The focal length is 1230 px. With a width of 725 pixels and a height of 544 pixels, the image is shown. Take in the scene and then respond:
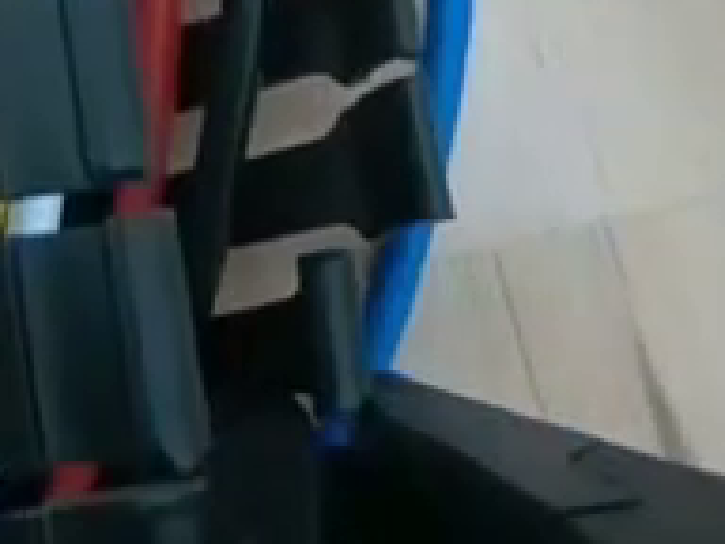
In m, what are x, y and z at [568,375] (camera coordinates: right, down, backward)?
(0.019, 0.010, -0.123)

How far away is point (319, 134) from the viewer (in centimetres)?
10.7

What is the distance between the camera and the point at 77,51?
2.76 inches

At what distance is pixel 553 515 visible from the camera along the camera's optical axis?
0.067 meters

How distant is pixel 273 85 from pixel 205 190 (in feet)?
0.038

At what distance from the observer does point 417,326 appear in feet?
0.404

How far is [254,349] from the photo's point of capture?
0.102 metres

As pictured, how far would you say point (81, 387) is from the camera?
2.70 inches

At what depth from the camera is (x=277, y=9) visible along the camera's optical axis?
0.107 metres

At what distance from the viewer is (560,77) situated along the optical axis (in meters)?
0.125

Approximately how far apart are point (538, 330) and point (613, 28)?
31mm

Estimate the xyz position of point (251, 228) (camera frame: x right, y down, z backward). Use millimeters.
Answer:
(-10, -4, -106)

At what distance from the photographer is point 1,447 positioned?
68mm

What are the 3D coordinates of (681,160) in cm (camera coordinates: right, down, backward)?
(3.1, -1.1, -12.4)

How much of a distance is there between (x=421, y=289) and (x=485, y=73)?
2.3 cm
